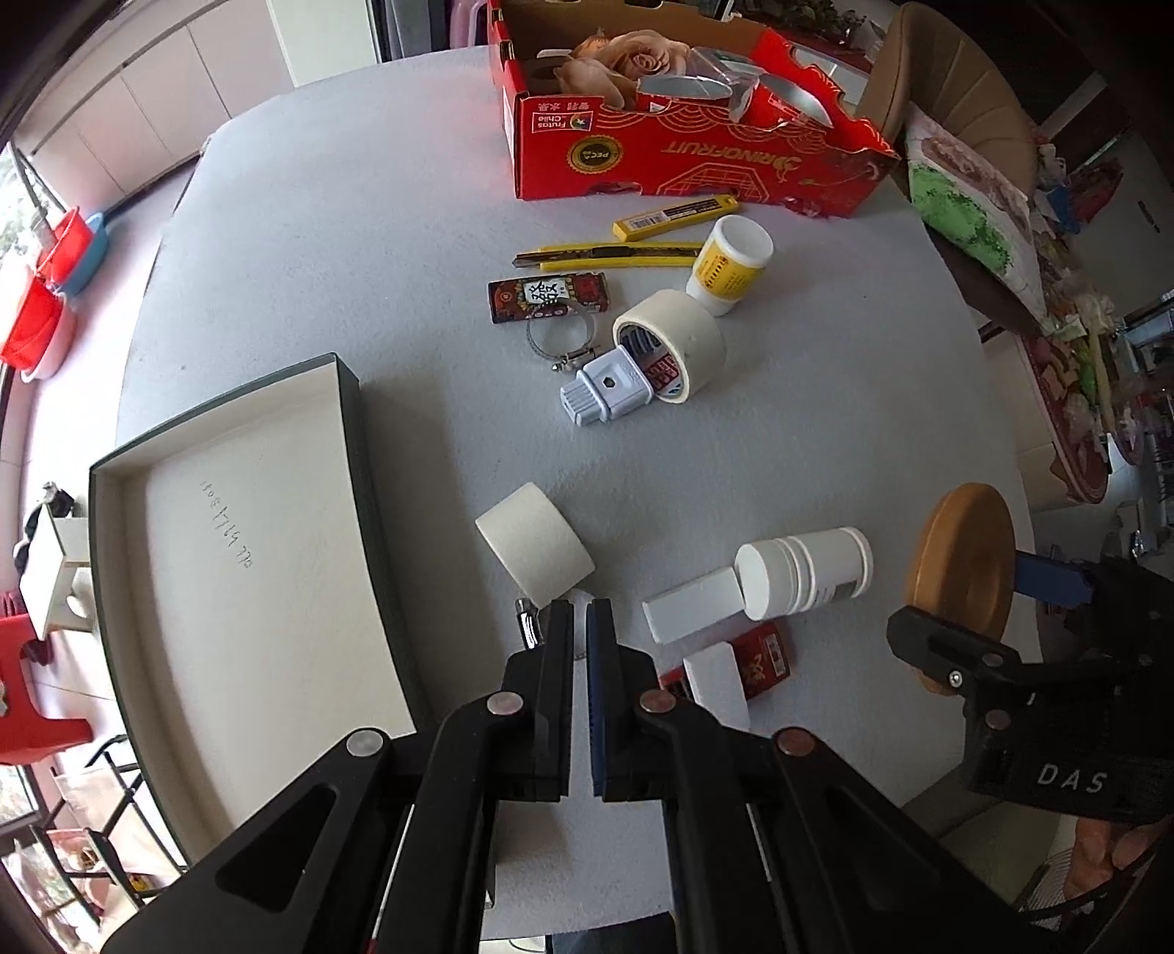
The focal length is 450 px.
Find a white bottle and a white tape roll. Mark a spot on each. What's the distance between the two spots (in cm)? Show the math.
White bottle: pixel (804, 569), depth: about 18.9 cm
White tape roll: pixel (536, 547), depth: about 16.9 cm
Offset across the image: about 12.1 cm
Depth offset = 18.9 - 16.9 = 2.0 cm
Distance = sqrt(offset across the image^2 + depth offset^2) = sqrt(12.1^2 + 2.0^2) = 12.3 cm
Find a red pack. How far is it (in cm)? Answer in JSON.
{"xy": [764, 654], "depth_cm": 20.9}
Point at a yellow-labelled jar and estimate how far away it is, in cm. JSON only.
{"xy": [731, 265], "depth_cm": 19.1}
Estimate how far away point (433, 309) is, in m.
0.225
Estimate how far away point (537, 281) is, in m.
0.223
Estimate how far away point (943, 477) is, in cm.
25.2
